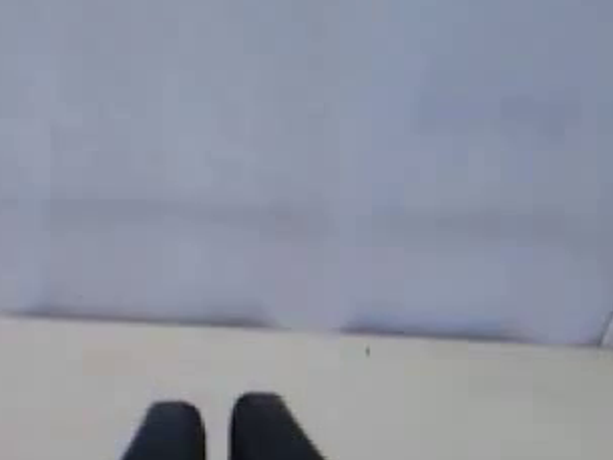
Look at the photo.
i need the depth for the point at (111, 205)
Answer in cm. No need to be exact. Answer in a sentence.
The point at (111, 205) is at a depth of 79 cm.
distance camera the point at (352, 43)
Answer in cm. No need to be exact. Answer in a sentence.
The distance between the lens and the point at (352, 43) is 72 cm.
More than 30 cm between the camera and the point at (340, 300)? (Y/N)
Y
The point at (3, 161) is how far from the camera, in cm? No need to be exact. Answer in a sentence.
The distance from the camera to the point at (3, 161) comes out to 76 cm.
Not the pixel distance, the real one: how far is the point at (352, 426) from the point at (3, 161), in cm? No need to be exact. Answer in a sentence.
Between the point at (352, 426) and the point at (3, 161), the distance is 34 cm.
